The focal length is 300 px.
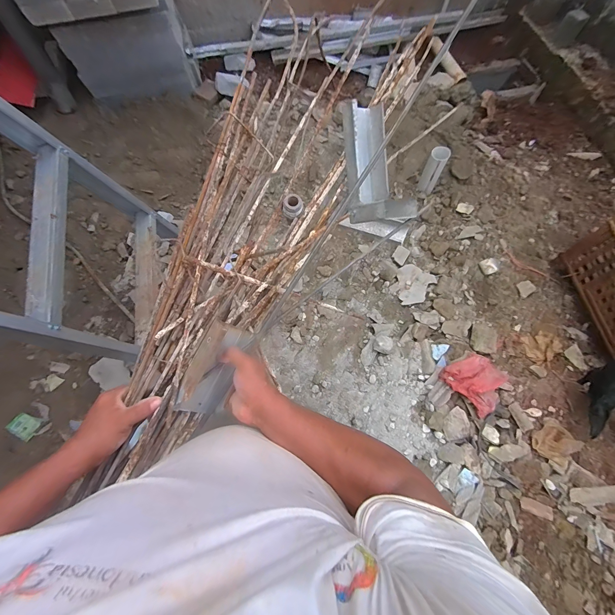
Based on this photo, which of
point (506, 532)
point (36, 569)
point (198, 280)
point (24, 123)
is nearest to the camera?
point (36, 569)

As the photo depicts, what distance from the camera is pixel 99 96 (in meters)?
1.867

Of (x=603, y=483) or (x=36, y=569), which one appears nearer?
(x=36, y=569)

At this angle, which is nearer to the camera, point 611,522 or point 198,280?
point 198,280

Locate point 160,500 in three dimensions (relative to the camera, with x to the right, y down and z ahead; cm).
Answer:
(-12.3, 16.1, 25.2)

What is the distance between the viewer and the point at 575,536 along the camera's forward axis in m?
1.213

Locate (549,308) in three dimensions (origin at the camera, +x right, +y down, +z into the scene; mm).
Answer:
(1250, 7, 1564)

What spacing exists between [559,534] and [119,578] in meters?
1.705

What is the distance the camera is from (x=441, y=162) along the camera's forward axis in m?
1.563

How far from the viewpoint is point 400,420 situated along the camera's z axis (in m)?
1.351

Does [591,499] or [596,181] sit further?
[596,181]

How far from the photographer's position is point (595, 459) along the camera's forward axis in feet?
4.203

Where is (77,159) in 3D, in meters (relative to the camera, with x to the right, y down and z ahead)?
(-0.731, -0.471, 0.963)

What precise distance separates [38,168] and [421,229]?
163.1 centimetres

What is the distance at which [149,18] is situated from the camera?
61.05 inches

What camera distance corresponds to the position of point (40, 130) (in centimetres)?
83.8

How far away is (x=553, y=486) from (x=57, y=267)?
1.942 metres

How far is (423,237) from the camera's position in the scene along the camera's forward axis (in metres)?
1.691

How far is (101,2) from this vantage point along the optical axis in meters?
1.388

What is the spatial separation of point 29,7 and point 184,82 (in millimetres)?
704

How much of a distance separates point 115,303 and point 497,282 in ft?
6.475

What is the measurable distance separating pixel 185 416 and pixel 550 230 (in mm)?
2100

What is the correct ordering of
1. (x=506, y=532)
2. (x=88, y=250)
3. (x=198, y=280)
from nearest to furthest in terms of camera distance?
(x=198, y=280), (x=506, y=532), (x=88, y=250)
